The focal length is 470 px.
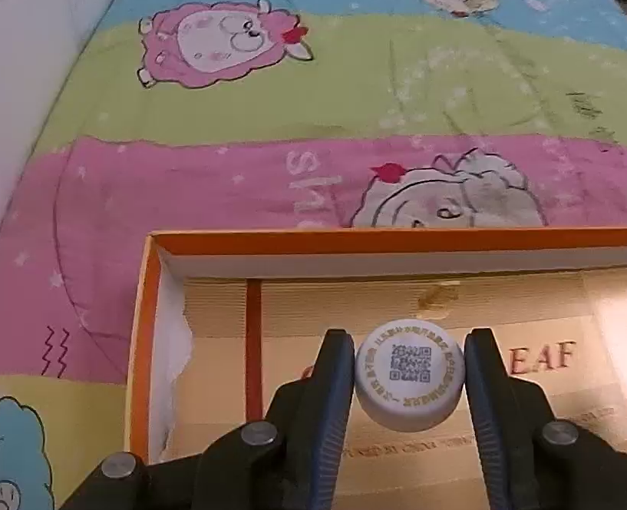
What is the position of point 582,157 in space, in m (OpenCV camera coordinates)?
(0.156, -0.057, 0.240)

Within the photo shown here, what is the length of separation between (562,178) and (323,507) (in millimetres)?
221

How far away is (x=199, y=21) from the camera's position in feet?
0.978

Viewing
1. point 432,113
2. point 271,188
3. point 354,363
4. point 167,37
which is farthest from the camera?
point 167,37

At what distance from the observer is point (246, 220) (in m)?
0.209

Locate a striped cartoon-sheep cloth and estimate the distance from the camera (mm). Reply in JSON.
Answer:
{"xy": [385, 84], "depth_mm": 263}

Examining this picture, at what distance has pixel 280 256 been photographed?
17.9 cm

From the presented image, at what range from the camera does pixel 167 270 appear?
0.583 ft

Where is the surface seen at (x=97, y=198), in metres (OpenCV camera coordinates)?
(-0.107, -0.025, 0.214)

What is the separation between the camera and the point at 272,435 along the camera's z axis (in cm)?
8.3

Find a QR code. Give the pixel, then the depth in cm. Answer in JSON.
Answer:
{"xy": [410, 362], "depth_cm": 11.8}

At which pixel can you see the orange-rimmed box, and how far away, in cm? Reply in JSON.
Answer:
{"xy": [447, 240], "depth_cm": 17.4}

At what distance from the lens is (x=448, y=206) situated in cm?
21.1

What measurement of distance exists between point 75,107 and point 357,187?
7.13 inches

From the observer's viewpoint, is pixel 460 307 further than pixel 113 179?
No

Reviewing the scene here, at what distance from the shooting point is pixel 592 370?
0.556 ft

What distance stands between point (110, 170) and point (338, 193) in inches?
4.64

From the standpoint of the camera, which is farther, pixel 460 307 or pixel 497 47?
pixel 497 47

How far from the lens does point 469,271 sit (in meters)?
0.191

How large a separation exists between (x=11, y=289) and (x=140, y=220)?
0.074m
